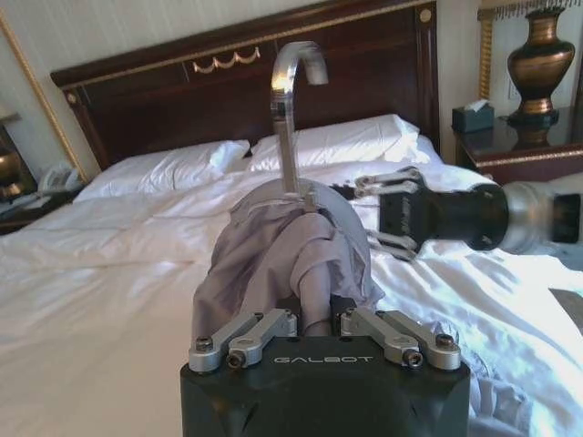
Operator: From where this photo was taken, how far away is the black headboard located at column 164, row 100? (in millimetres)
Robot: That's 1891 mm.
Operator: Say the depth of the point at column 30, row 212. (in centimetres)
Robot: It's roughly 183 cm from the lens.
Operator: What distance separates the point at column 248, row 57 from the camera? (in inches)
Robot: Around 67 in.
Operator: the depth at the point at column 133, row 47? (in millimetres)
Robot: It's about 1831 mm away.
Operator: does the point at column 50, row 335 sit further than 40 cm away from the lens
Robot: Yes
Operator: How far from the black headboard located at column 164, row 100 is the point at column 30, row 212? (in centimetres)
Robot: Best guess: 90 cm.
